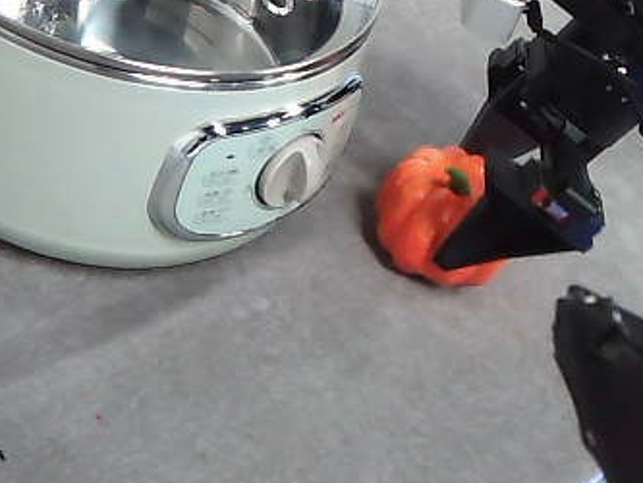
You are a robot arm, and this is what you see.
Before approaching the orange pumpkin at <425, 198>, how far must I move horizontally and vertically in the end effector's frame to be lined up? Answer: Move 3.4 in to the right and 4.8 in down.
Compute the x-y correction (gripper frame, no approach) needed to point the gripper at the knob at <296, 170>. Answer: The alignment correction needed for the knob at <296, 170> in the gripper's frame is 0.6 in to the right and 3.2 in down.
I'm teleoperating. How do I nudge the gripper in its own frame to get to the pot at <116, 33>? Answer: Measured from the fingertips in the tool frame, the pot at <116, 33> lies 3.3 in to the left, 1.7 in down and 14.6 in forward.
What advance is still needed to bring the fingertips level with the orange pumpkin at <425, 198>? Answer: 12.5 in from the fingertips.
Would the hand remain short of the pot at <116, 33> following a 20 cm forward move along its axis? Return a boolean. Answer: true
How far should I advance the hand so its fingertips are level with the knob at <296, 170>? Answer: 10.0 in forward.
